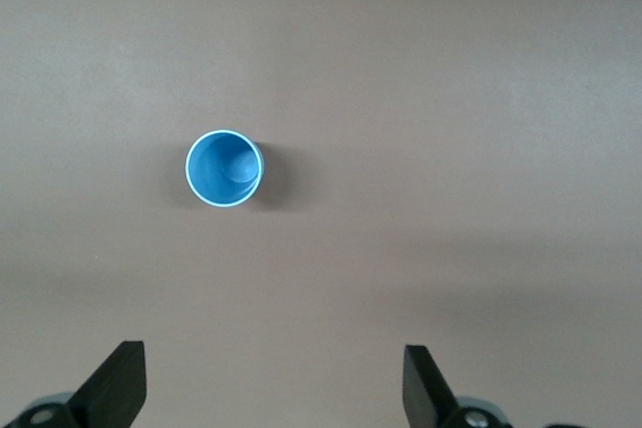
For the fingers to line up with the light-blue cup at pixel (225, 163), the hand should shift 8.8 cm left.
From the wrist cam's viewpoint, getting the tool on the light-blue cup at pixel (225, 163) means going up.
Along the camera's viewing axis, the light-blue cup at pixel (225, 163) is 55.4 cm out.
